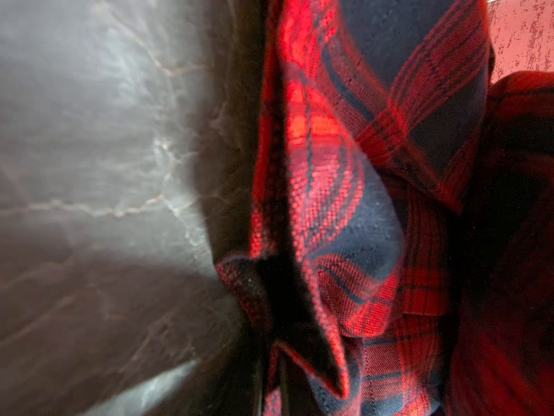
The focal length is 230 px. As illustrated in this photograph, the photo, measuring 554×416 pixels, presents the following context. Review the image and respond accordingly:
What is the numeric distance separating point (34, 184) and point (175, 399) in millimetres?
65

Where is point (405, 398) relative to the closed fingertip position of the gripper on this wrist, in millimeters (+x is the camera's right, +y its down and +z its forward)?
(65, 35, 20)

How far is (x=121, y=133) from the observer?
47 mm

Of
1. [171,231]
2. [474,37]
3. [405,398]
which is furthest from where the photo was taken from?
[405,398]

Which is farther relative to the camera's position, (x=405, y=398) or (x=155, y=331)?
(x=405, y=398)

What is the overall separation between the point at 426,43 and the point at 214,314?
0.115m

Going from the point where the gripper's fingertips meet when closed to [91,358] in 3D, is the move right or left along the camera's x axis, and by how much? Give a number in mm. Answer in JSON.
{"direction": "left", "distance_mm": 36}

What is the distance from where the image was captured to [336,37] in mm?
73

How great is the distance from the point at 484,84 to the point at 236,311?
129mm

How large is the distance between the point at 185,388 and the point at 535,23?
2.743 feet

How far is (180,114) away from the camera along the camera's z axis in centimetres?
5.6

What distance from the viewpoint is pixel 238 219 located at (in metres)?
0.079

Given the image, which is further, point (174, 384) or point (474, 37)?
point (474, 37)

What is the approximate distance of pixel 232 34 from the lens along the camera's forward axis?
0.213ft

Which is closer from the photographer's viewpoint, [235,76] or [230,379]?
[235,76]

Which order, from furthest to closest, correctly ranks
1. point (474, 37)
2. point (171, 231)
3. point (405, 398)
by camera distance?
point (405, 398)
point (474, 37)
point (171, 231)

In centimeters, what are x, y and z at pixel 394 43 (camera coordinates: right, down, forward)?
(4.1, -5.3, 8.2)

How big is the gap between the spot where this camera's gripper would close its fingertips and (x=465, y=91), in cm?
12.2

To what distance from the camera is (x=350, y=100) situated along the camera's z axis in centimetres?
8.3

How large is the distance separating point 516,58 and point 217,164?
775mm

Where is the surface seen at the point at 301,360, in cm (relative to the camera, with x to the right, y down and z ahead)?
(0.7, 4.3, 7.2)

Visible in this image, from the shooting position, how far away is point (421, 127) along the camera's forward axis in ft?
0.319

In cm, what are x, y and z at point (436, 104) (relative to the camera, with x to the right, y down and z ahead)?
(6.4, -3.9, 9.5)

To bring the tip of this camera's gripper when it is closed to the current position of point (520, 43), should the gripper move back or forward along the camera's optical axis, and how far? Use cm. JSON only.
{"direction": "forward", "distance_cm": 43.1}

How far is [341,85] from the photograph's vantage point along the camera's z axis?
8.0 cm

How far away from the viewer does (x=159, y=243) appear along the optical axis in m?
0.057
